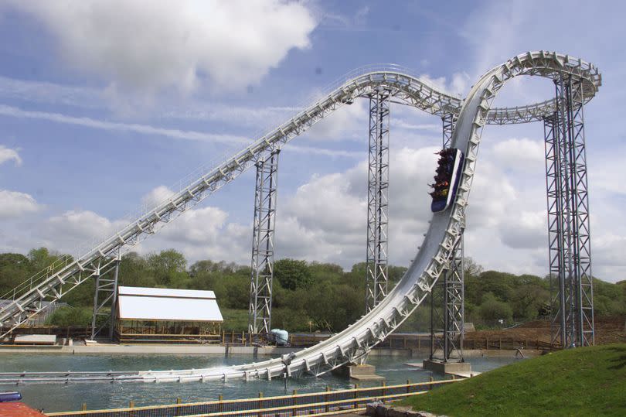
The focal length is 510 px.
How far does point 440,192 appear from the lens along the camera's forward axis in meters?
30.2

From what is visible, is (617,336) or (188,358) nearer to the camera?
(188,358)

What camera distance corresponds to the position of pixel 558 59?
33156mm

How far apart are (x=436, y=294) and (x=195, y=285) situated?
5096 centimetres

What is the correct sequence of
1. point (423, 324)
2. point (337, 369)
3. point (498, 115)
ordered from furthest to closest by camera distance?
point (423, 324), point (498, 115), point (337, 369)

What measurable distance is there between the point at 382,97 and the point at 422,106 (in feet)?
10.5

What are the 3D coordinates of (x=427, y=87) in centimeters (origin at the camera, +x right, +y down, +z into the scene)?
(841, -883, 3719)

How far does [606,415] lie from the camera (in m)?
12.1

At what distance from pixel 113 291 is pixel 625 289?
7315 centimetres

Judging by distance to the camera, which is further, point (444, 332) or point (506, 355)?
point (506, 355)

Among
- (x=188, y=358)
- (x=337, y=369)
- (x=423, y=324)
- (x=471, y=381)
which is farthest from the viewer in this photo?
(x=423, y=324)

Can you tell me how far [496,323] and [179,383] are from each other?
4744 cm

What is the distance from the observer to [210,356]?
112 feet

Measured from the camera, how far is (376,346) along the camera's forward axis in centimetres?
3903

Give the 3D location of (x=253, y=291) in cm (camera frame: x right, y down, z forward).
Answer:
(-456, 629, 3862)

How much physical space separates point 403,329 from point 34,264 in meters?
59.1

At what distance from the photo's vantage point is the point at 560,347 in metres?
34.7

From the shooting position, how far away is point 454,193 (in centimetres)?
2991

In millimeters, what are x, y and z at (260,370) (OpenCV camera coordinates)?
(-2448, 7578, 23812)

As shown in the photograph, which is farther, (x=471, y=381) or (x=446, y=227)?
(x=446, y=227)

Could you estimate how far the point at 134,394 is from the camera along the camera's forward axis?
20234mm

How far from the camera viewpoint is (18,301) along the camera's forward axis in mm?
32531

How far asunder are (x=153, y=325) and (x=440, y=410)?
34.1 m
